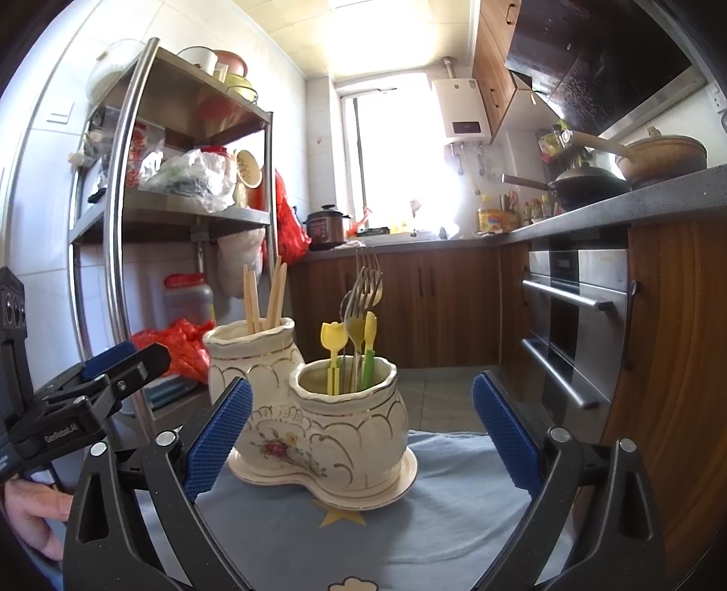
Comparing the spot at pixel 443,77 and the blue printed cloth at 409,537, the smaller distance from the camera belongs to the blue printed cloth at 409,537.
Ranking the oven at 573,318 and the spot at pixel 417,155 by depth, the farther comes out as the spot at pixel 417,155.
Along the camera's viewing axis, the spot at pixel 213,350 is 19cm out.
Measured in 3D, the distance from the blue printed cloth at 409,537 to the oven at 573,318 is 64cm.
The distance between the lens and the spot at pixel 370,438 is 17cm.
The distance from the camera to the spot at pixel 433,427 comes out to 110cm.
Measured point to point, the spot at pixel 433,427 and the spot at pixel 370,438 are 108cm apart.
